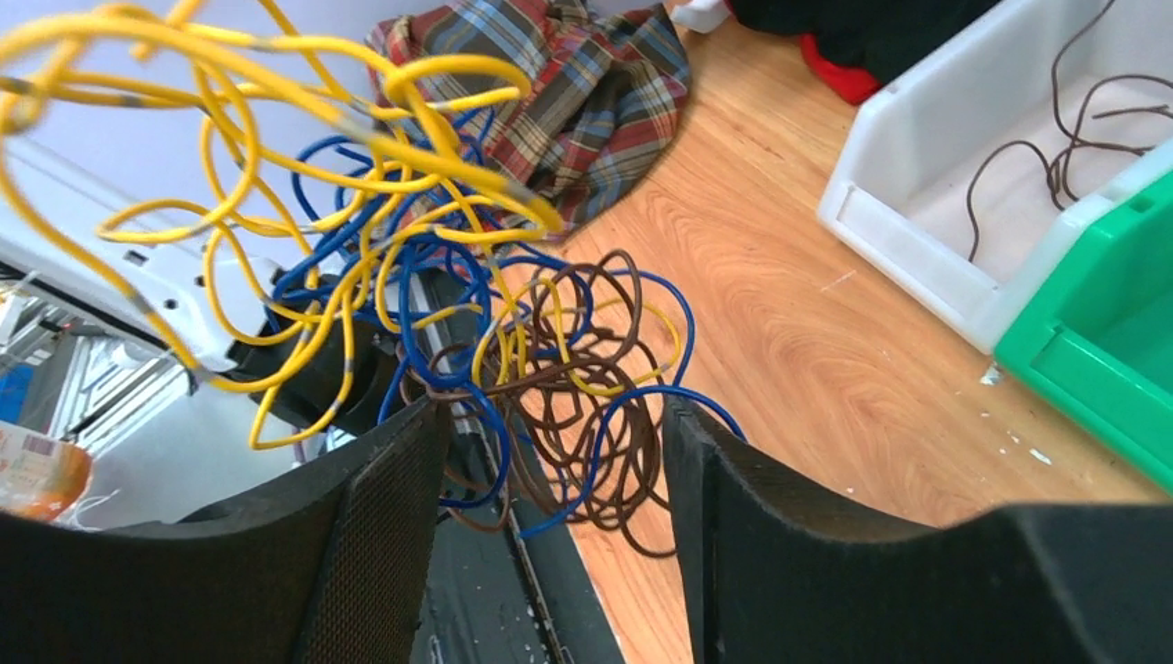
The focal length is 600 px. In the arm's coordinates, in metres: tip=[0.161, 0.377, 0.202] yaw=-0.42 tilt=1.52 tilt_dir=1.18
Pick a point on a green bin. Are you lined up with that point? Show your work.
Green bin: at (1085, 346)
Where the gripper would land, going straight down: (751, 581)
Offset right in the image ≈ 0.154 m
Offset up in the image ≈ 0.058 m
Image right, in the arm's axes = (cos(yaw), sin(yaw)) = (cos(-0.42), sin(-0.42)) = (0.913, -0.408)
Image up, in the arm's axes = (-sin(yaw), cos(yaw)) = (0.408, 0.913)
Move = offset right · image right + offset up · image up = 0.154 · (0.913, -0.408) + 0.058 · (0.408, 0.913) = (0.164, -0.010) m
Goal = tip + move = (0.161, 0.377) + (0.164, -0.010) = (0.325, 0.367) m
Length of the move = √(0.164² + (-0.010)²) = 0.164 m
Lined up (within 0.02 m)? 0.164 ≥ 0.02, so no
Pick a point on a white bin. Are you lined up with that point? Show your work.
White bin: at (967, 103)
Where the gripper would land, going straight down: (751, 581)
Offset right in the image ≈ 0.165 m
Offset up in the image ≈ 0.209 m
Image right, in the arm's axes = (cos(yaw), sin(yaw)) = (cos(-0.42), sin(-0.42)) = (0.913, -0.408)
Image up, in the arm's axes = (-sin(yaw), cos(yaw)) = (0.408, 0.913)
Move = offset right · image right + offset up · image up = 0.165 · (0.913, -0.408) + 0.209 · (0.408, 0.913) = (0.236, 0.123) m
Goal = tip + move = (0.161, 0.377) + (0.236, 0.123) = (0.397, 0.500) m
Length of the move = √(0.236² + 0.123²) = 0.266 m
Lined up (within 0.02 m)? 0.266 ≥ 0.02, so no
